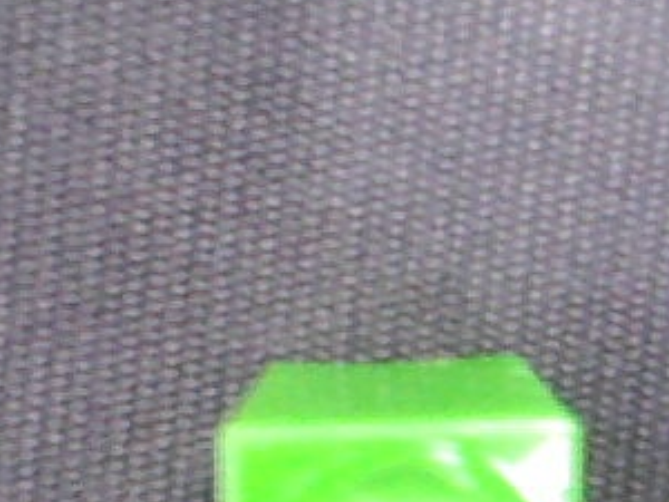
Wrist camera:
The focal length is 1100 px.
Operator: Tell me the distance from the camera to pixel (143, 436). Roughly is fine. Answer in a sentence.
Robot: The camera's distance to pixel (143, 436) comes out to 134 millimetres.
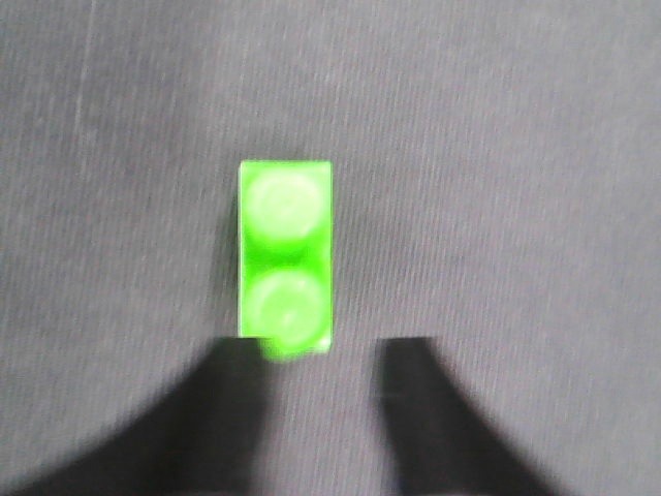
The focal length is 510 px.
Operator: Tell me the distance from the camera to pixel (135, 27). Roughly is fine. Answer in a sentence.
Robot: The camera's distance to pixel (135, 27) comes out to 204 millimetres.
